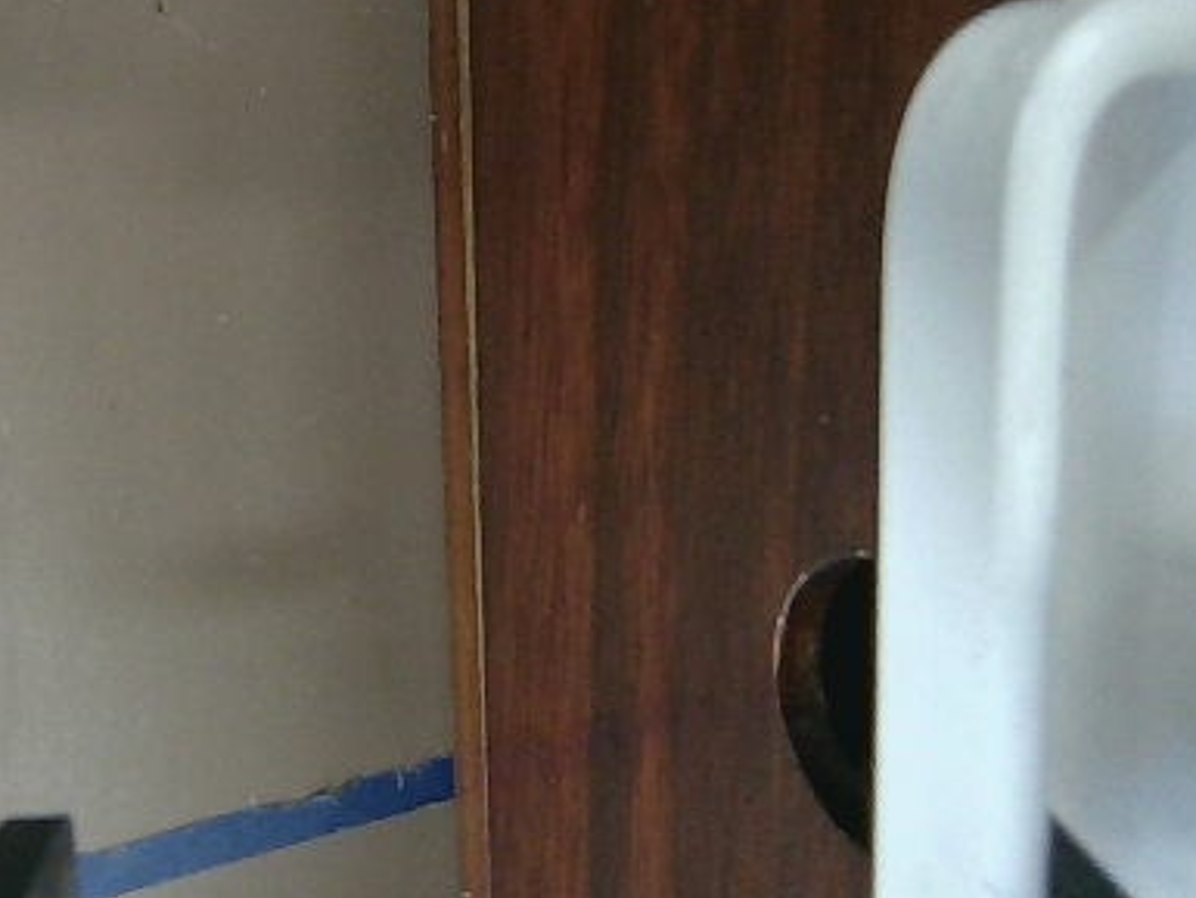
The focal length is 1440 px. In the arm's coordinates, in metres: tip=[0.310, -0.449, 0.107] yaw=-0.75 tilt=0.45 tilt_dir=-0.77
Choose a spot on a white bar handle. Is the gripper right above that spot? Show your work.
White bar handle: pixel (1138, 343)
Where the gripper would land: (195, 583)
Error right in the image ≈ 0.044 m
Error up in the image ≈ 0.057 m
Image right, in the arm's axes = (cos(yaw), sin(yaw)) = (cos(-0.75), sin(-0.75)) = (0.732, -0.682)
Image up, in the arm's axes = (-sin(yaw), cos(yaw)) = (0.682, 0.732)
Move = error right × image right + error up × image up = 0.044 × (0.732, -0.682) + 0.057 × (0.682, 0.732) = (0.071, 0.012) m
Goal = tip + move = (0.310, -0.449) + (0.071, 0.012) = (0.381, -0.437) m
Length of the move = √(0.071² + 0.012²) = 0.072 m
Lined up (within 0.02 m)? 0.072 ≥ 0.02, so no
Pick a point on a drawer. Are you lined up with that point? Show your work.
Drawer: pixel (641, 184)
Where the gripper would land: (195, 583)
Error right in the image ≈ 0.050 m
Error up in the image ≈ 0.071 m
Image right, in the arm's axes = (cos(yaw), sin(yaw)) = (cos(-0.75), sin(-0.75)) = (0.732, -0.682)
Image up, in the arm's axes = (-sin(yaw), cos(yaw)) = (0.682, 0.732)
Move = error right × image right + error up × image up = 0.050 × (0.732, -0.682) + 0.071 × (0.682, 0.732) = (0.085, 0.018) m
Goal = tip + move = (0.310, -0.449) + (0.085, 0.018) = (0.395, -0.431) m
Length of the move = √(0.085² + 0.018²) = 0.087 m
Lined up (within 0.02 m)? 0.087 ≥ 0.02, so no
